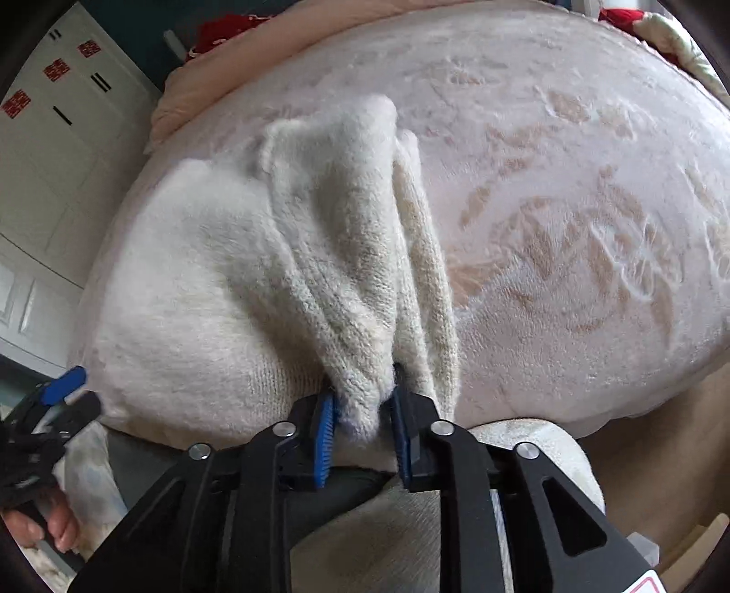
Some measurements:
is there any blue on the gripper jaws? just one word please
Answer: yes
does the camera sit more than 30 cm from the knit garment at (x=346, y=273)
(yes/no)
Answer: no
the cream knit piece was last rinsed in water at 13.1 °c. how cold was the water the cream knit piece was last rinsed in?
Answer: it was rinsed in water at 13.1 °c.
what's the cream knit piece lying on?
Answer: a bed with plush, floral-patterned bedding
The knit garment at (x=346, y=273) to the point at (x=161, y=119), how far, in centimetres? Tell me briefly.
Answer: Roughly 125.9 cm in a straight line.
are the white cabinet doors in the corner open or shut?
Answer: shut
